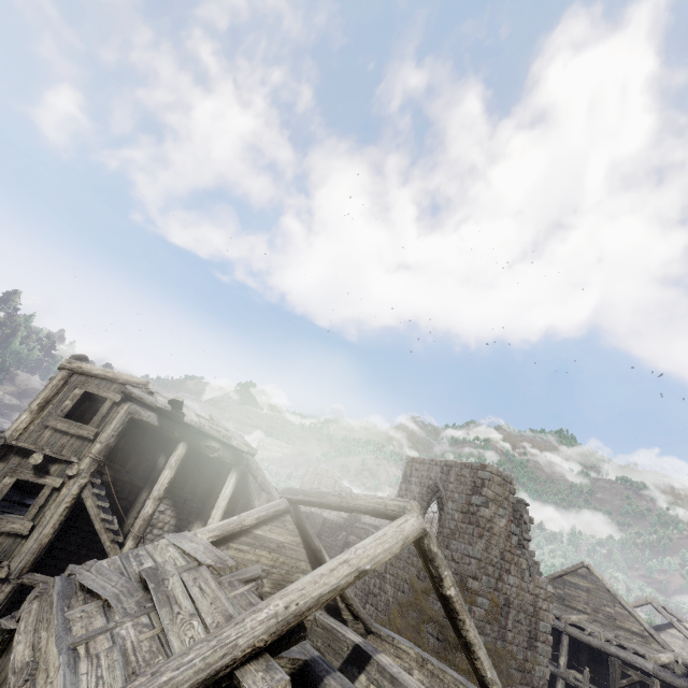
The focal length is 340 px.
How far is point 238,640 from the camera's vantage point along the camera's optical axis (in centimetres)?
398

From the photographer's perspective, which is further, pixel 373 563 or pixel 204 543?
pixel 204 543

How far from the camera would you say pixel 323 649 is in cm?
880

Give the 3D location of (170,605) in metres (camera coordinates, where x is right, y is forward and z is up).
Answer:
(-2.51, 4.97, -3.78)

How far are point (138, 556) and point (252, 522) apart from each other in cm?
270

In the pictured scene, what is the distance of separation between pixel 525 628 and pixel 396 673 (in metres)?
11.7

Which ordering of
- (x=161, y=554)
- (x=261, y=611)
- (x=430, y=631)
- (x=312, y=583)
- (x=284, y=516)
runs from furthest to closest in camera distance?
1. (x=430, y=631)
2. (x=284, y=516)
3. (x=161, y=554)
4. (x=312, y=583)
5. (x=261, y=611)

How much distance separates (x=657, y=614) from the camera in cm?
7862

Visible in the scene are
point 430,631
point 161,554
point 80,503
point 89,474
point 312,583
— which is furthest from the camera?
point 430,631

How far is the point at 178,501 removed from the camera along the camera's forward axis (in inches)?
543

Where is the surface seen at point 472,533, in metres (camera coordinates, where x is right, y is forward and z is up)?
(5.70, 15.27, -8.42)

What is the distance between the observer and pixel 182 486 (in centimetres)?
1400

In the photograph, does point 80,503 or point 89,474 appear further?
point 80,503

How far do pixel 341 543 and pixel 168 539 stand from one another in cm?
3099

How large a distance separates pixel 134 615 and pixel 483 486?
1484 cm

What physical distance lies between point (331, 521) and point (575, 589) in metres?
24.2

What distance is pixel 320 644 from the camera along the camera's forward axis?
8961 millimetres

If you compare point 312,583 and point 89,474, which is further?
point 89,474

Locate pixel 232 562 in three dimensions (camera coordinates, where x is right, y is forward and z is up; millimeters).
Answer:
(-1989, 6148, -3910)

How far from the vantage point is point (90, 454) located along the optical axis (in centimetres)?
1078

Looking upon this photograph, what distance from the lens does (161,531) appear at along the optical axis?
13289mm

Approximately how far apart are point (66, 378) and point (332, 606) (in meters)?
10.8

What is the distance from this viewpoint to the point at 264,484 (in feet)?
52.0
